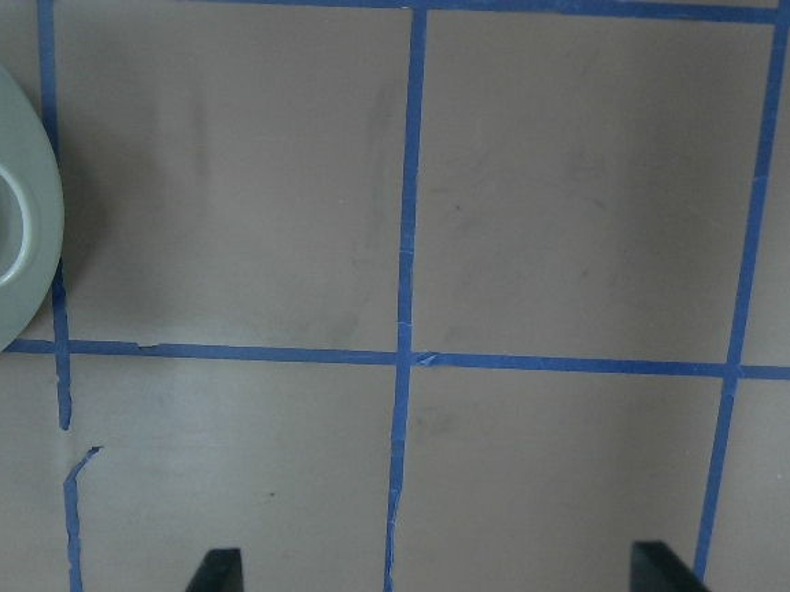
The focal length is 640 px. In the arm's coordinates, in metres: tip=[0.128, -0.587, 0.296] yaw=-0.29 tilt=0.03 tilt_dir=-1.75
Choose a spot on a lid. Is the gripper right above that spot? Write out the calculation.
Lid: pixel (3, 192)
Where the gripper would land: (404, 356)
Offset right in the picture ≈ -0.213 m
Offset up in the picture ≈ 0.111 m
Picture right, in the arm's axes = (cos(yaw), sin(yaw)) = (cos(-0.29), sin(-0.29)) = (0.958, -0.286)
Picture up, in the arm's axes = (-sin(yaw), cos(yaw)) = (0.286, 0.958)
Move = offset right × picture right + offset up × picture up = -0.213 × (0.958, -0.286) + 0.111 × (0.286, 0.958) = (-0.172, 0.167) m
New position = tip + move = (0.128, -0.587) + (-0.172, 0.167) = (-0.044, -0.420) m
Distance to move = √((-0.172)² + 0.167²) = 0.240 m
Lined up (within 0.02 m)? 0.240 ≥ 0.02, so no
